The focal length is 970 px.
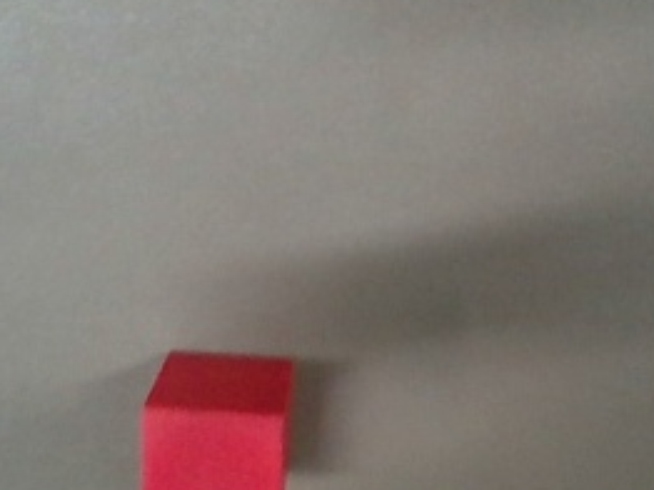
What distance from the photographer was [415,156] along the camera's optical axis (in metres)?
0.242

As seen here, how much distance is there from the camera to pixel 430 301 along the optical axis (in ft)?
0.828

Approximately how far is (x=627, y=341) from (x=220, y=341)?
10.7 cm

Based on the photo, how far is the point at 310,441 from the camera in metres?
0.265

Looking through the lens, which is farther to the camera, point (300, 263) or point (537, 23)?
point (300, 263)

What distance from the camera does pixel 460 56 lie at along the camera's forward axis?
9.21 inches

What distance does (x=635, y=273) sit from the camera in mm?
247

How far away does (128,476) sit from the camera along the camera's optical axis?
0.270 metres

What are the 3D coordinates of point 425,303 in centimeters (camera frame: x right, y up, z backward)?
(2.6, -1.5, -25.3)

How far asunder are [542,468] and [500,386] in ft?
0.090

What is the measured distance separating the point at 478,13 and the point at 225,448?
120mm

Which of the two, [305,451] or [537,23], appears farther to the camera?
[305,451]

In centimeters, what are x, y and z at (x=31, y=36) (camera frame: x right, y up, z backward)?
(-7.2, 5.1, -23.8)

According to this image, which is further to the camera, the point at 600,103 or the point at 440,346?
the point at 440,346

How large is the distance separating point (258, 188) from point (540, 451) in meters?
0.105

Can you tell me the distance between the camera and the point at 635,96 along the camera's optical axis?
23.4 centimetres

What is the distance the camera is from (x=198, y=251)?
252mm

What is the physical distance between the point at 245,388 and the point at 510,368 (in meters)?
0.070

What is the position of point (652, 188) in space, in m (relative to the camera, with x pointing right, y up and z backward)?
(0.083, 0.014, -0.241)

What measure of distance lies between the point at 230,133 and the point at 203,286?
41 millimetres

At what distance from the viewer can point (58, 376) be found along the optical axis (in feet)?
0.863
